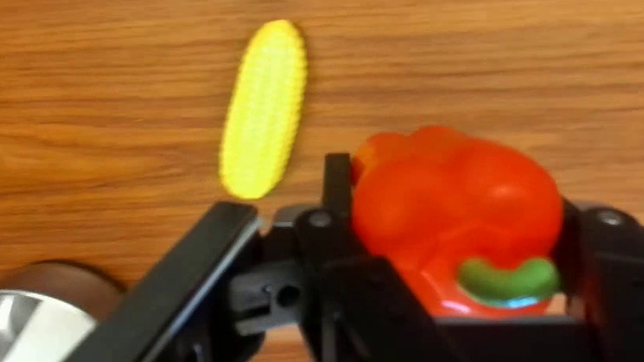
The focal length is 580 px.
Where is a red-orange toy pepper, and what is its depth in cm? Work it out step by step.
Position in the image: (456, 199)
Opposite edges: (352, 218), (561, 225)
Size in pixels = sqrt((561 - 352)**2 + (225 - 218)**2) = 209 px
True size ~ 4.5 cm
Depth = focal length * true size / size in pixels = 580 * 4.5 / 209 = 12.5 cm
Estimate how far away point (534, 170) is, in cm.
13.1
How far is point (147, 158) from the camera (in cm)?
31.2
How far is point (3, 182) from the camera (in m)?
0.323
